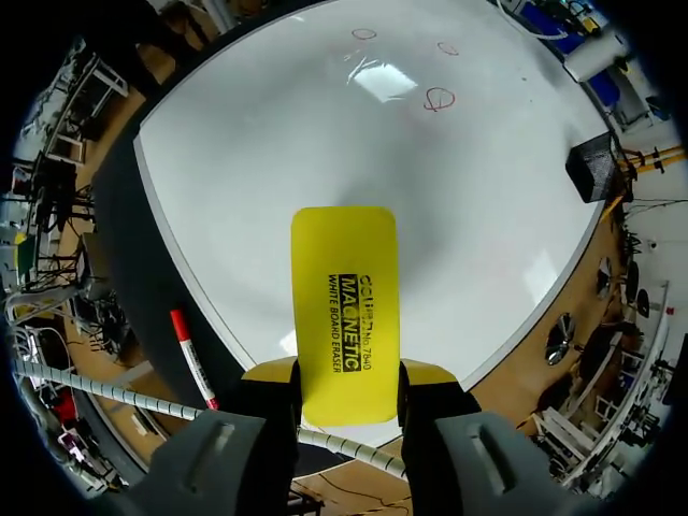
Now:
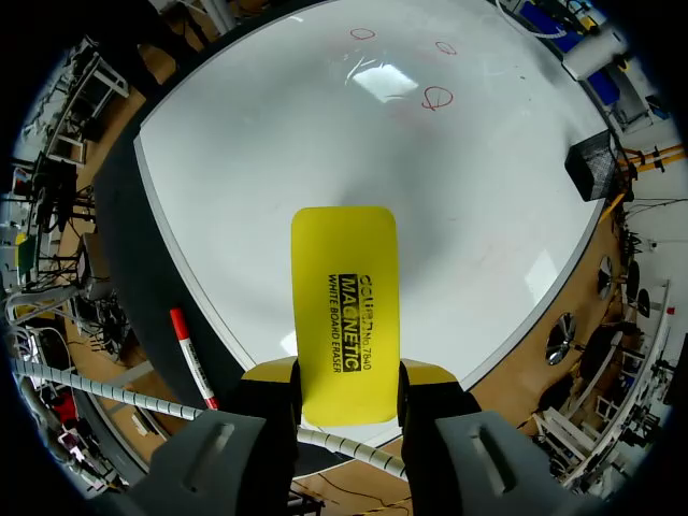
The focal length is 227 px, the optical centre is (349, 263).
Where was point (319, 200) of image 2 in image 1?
[320, 201]
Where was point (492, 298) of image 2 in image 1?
[492, 299]
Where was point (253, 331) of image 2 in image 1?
[253, 332]
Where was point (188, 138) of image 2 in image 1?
[188, 137]
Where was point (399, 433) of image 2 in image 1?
[399, 434]
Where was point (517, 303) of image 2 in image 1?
[517, 304]
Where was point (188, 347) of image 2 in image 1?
[189, 348]
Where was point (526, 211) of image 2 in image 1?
[526, 212]
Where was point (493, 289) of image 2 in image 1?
[493, 290]
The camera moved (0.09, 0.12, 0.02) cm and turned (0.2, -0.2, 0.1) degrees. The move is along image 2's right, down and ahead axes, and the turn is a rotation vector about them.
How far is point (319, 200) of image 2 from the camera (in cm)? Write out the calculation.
In image 1: (320, 201)
Lens distortion: small
Corrected for the turn = (320, 201) rotated by (-0.2, 0.2, -0.1) degrees = (321, 202)
Parallax in x = 321 - 319 = 2 px, too small to triangulate
Estimated depth ≈ 19.9 cm
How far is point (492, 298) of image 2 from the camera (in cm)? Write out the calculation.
In image 1: (492, 299)
Lens distortion: too large to triangulate
Estimated depth ≈ 19.9 cm
